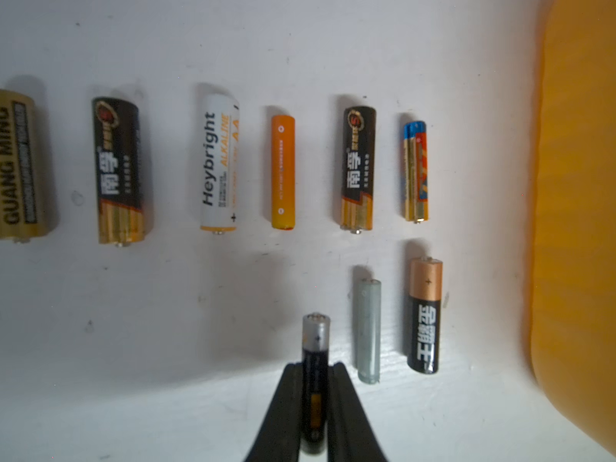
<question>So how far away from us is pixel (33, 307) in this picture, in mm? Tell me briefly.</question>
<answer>The distance from the camera to pixel (33, 307) is 104 millimetres.</answer>
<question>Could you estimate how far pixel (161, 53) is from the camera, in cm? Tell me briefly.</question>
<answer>The distance from the camera to pixel (161, 53) is 10.4 centimetres.</answer>
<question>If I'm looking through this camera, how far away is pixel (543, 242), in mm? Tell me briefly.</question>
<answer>The depth of pixel (543, 242) is 125 millimetres.</answer>
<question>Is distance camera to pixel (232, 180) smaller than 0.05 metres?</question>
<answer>no</answer>
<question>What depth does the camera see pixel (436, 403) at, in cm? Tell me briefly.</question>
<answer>Pixel (436, 403) appears at a camera distance of 13.1 centimetres.</answer>
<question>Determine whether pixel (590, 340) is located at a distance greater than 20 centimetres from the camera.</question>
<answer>no</answer>
